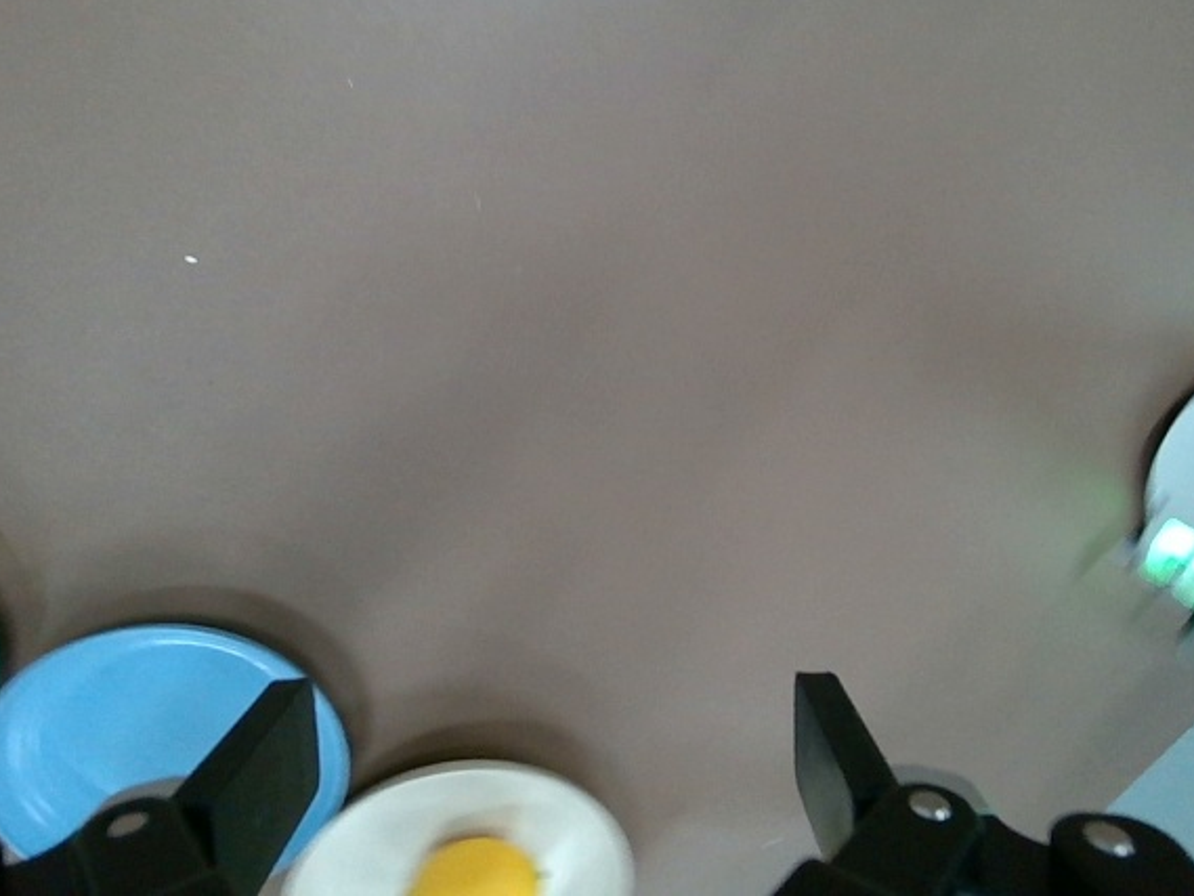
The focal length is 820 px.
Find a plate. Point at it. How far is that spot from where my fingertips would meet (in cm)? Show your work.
Where the fingertips would meet: pixel (556, 691), depth: about 16.4 cm
Plate: pixel (374, 848), depth: about 50.5 cm
Forward = object depth - fingertip depth = 50.5 - 16.4 = 34.1 cm
Right of the fingertips: about -13.7 cm
Down from the fingertips: about 22.4 cm
Distance = sqrt(forward^2 + right^2 + down^2) = sqrt(34.1^2 + (-13.7)^2 + 22.4^2) = 43.0 cm
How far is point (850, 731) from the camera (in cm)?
12.4
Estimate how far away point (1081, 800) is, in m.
0.646
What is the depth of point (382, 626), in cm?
48.4
